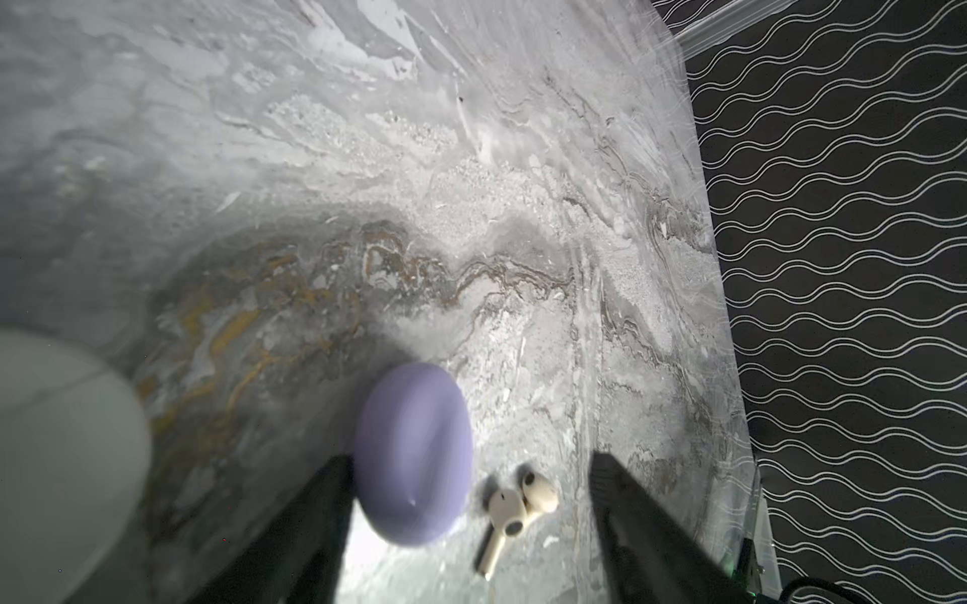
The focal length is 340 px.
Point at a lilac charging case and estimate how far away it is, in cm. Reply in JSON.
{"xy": [414, 439], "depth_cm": 9.5}
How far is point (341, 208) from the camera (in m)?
0.118
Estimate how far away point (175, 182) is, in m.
0.087
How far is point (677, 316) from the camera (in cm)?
38.2
